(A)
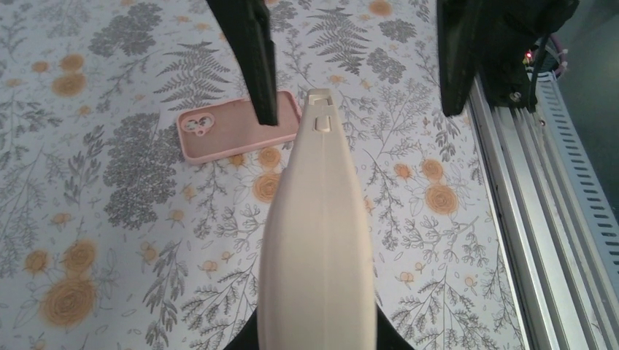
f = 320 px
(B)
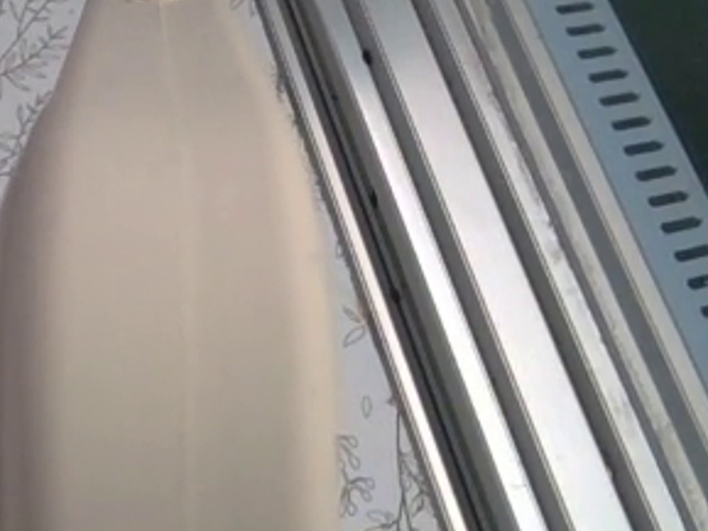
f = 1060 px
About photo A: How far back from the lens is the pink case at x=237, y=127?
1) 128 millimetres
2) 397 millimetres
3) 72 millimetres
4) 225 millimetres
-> 2)
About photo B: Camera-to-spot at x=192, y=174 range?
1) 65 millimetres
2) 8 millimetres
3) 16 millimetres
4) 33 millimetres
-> 1)
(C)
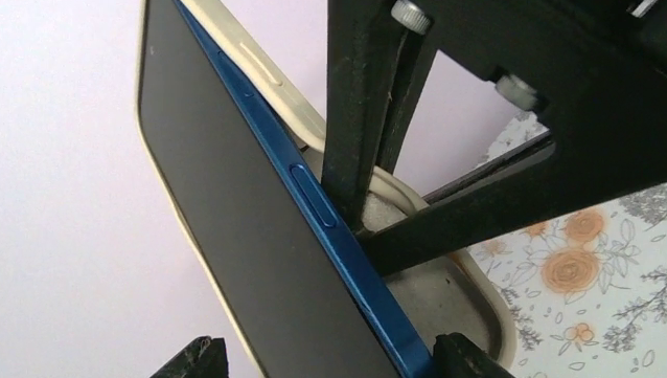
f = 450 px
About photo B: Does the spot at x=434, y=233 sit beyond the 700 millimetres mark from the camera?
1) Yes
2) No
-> 2)
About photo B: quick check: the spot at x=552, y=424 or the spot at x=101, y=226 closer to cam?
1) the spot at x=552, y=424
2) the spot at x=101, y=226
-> 2)
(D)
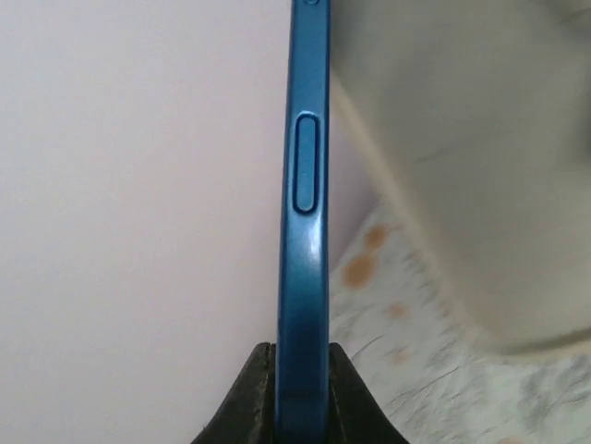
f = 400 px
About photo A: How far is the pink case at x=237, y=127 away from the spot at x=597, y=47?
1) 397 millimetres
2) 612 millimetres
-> 2)
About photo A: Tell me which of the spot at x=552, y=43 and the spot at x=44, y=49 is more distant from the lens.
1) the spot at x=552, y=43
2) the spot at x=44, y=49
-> 1)
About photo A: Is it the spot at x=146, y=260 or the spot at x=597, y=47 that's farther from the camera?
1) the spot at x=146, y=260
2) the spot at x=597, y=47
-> 2)
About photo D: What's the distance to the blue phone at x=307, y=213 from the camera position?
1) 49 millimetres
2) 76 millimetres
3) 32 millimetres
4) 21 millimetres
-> 2)
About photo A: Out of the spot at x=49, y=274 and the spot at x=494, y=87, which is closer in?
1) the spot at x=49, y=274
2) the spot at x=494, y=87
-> 1)
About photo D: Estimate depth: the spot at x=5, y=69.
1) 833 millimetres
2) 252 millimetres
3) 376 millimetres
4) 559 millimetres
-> 2)
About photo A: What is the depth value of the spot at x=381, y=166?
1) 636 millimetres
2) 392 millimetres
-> 2)
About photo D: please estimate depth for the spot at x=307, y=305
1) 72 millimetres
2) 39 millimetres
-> 1)
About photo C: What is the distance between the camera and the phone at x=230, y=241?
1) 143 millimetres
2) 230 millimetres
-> 1)
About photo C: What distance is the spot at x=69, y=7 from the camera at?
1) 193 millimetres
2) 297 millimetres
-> 2)
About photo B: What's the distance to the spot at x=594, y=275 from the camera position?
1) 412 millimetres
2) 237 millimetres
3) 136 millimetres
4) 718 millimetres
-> 1)
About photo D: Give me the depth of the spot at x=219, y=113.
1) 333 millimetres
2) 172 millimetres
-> 1)
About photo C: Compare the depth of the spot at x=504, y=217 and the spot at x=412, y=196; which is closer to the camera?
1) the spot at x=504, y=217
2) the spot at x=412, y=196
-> 1)
